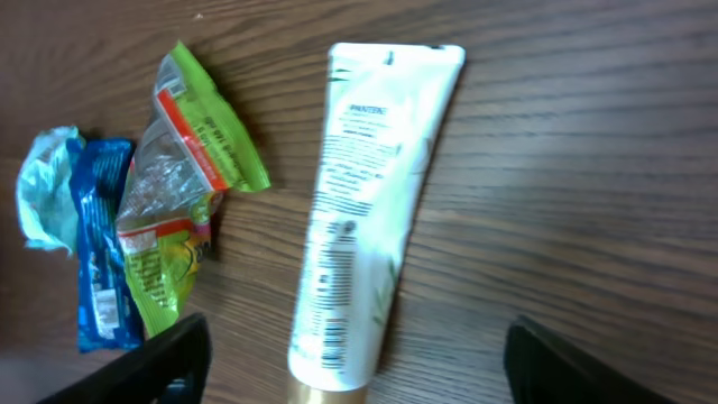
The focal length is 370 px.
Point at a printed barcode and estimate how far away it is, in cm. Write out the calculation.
Pixel: (334, 329)
Edges: (332, 369), (335, 319)
Apparent size = √((335 - 332)² + (369 - 319)²) = 50 px
Actual size ≈ 2.5 cm
Distance from the camera = focal length × actual size / apparent size = 370 × 2.5 / 50 = 18.5 cm
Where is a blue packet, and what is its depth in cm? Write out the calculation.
Pixel: (108, 314)
Edges: (100, 140), (111, 348)
Apparent size = √((111 - 100)² + (348 - 140)²) = 208 px
Actual size ≈ 19.0 cm
Distance from the camera = focal length × actual size / apparent size = 370 × 19.0 / 208 = 33.8 cm
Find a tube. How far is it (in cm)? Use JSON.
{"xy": [393, 80], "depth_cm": 19.3}
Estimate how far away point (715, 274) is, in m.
0.156
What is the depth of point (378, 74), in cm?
19.7
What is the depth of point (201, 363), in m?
0.090
